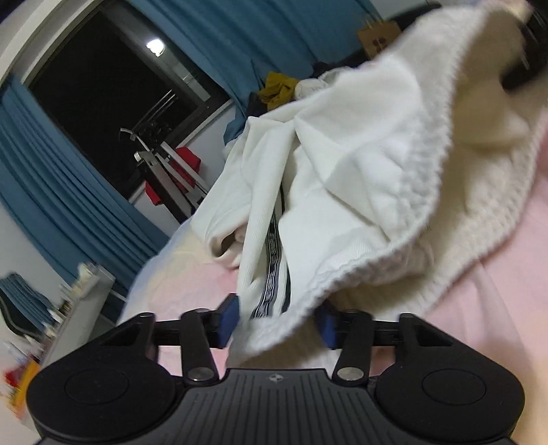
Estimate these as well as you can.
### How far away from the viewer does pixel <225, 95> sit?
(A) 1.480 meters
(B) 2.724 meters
(A)

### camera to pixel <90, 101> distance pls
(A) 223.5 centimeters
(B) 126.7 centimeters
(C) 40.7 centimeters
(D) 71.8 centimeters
(B)

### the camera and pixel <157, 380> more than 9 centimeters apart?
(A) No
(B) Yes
(A)

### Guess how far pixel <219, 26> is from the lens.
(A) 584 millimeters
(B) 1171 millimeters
(B)

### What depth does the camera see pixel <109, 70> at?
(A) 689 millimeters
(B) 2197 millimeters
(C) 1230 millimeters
(C)

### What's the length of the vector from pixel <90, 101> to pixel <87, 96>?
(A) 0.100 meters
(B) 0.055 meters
(B)

